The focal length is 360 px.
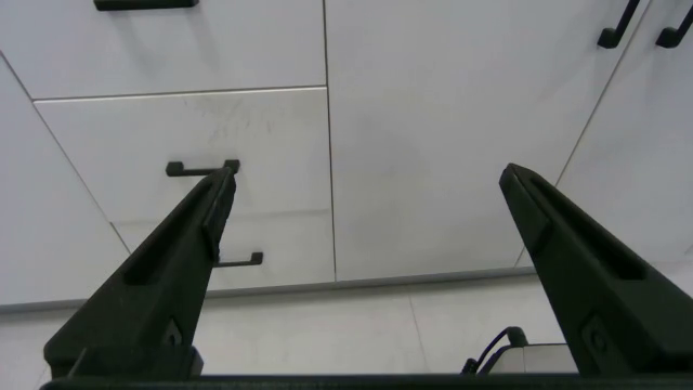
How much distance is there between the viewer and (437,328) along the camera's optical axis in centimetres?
78.5

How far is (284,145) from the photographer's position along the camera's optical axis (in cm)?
51.7

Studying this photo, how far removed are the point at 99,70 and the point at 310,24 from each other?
0.869ft

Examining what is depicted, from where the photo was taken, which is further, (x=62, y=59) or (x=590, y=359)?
(x=62, y=59)

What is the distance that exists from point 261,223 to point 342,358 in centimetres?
34.5

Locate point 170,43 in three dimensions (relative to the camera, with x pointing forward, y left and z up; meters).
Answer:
(0.418, 0.205, 0.185)

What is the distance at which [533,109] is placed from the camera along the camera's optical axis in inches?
20.19

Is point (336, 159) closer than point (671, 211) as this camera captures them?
Yes

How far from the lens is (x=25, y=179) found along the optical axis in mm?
529

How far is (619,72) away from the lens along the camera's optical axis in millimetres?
486

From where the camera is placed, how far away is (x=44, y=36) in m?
0.405

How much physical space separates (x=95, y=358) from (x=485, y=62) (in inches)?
19.76

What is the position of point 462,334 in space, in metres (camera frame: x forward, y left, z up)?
(0.779, -0.258, -0.292)

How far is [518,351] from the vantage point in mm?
513

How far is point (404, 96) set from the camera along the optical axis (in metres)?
0.482

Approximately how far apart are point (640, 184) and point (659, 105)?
0.165 meters

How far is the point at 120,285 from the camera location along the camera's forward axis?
0.254 ft

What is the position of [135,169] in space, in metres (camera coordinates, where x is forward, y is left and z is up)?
(0.529, 0.311, 0.047)

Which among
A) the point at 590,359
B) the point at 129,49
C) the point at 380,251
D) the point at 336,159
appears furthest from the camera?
the point at 380,251

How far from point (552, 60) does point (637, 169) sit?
29.9cm

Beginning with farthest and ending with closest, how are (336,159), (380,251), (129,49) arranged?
(380,251), (336,159), (129,49)

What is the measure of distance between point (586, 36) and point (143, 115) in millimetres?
584

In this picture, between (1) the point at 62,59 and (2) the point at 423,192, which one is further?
(2) the point at 423,192
